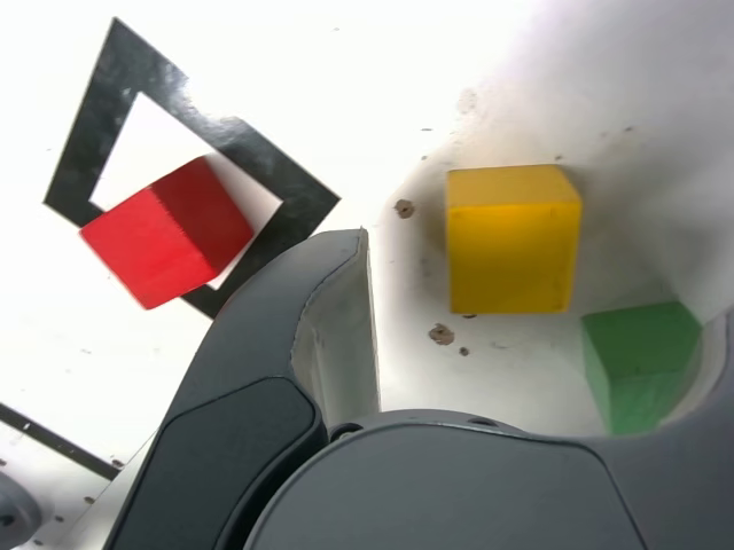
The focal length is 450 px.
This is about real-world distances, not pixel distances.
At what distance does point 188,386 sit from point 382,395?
17.2 centimetres

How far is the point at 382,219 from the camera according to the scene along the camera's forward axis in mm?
187

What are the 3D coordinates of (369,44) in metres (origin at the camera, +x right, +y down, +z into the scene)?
(0.002, -0.081, 0.155)

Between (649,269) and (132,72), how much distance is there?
0.722ft

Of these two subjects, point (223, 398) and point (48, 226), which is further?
point (48, 226)

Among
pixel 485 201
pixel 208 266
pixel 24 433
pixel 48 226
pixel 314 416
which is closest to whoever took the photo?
pixel 314 416

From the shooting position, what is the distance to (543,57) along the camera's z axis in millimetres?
149

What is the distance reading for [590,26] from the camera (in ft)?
0.47

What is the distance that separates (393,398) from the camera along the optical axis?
0.24 m

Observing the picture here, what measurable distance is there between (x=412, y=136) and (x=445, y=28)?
3.8 cm

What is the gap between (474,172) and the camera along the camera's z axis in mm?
167

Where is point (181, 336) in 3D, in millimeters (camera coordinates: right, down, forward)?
(-97, 32, 239)

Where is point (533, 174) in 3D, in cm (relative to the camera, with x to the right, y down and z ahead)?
(6.0, -3.5, 15.6)

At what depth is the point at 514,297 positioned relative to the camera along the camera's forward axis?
0.15 metres

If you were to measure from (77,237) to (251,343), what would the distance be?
182 millimetres

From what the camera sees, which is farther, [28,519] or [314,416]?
[28,519]

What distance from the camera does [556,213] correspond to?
134 mm

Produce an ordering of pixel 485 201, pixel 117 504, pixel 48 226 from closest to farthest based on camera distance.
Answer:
pixel 485 201 → pixel 48 226 → pixel 117 504

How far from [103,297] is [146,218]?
0.10 m

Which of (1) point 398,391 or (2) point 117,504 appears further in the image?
(2) point 117,504

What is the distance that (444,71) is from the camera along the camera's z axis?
0.16m

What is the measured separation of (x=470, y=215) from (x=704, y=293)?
118mm

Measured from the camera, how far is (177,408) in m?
0.07
